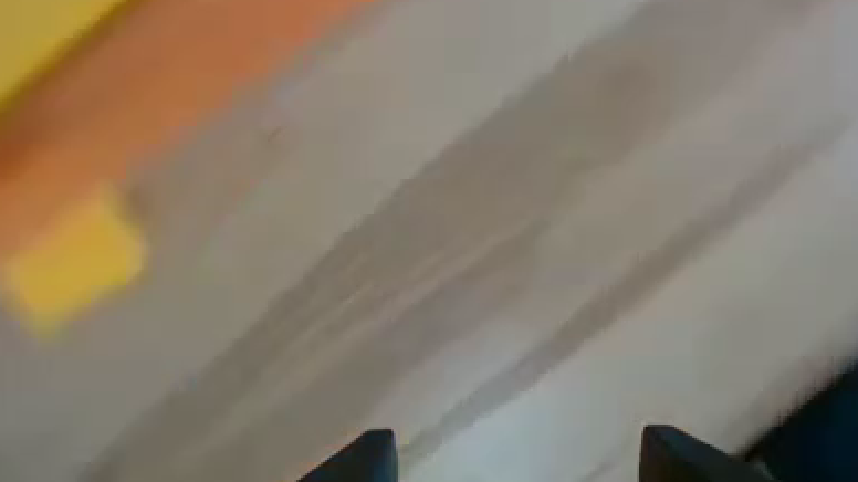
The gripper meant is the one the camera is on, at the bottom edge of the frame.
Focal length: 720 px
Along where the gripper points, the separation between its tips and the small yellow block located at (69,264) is 9.1 cm.
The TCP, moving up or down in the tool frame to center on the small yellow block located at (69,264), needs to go 0.8 cm up.
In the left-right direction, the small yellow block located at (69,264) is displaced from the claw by 11.4 cm left.
